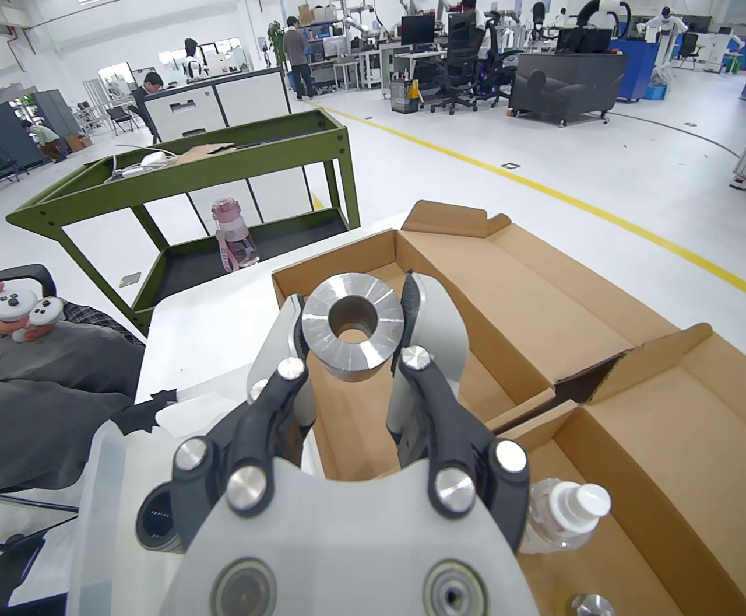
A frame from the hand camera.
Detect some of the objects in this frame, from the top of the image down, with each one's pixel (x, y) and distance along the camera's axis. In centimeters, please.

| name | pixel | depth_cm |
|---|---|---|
| cardboard box | [306, 17] | 469.8 |
| computer monitor | [415, 30] | 357.3 |
| black office chair | [459, 70] | 351.1 |
| black office chair | [498, 72] | 351.4 |
| black office chair | [118, 115] | 486.1 |
| green metal cart | [294, 140] | 56.1 |
| cardboard box | [74, 142] | 451.6 |
| pink water bottle | [238, 249] | 86.9 |
| cardboard box | [499, 385] | 31.1 |
| clear plastic bottle | [562, 515] | 14.0 |

